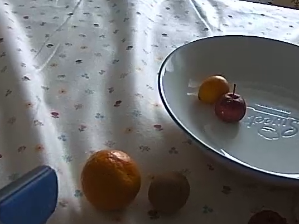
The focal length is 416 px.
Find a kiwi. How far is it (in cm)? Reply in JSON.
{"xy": [169, 190], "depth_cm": 25.6}
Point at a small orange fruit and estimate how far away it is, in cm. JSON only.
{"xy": [213, 87], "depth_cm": 35.9}
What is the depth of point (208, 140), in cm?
32.1
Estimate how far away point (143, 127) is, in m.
0.323
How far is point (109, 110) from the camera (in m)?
0.345
